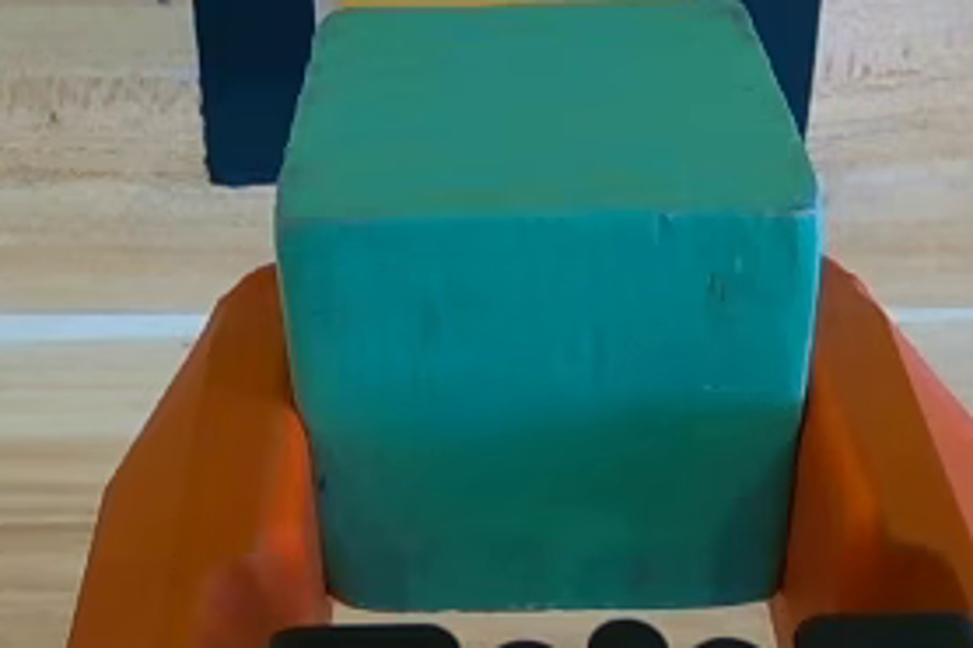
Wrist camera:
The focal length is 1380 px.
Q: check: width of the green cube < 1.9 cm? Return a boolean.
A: False
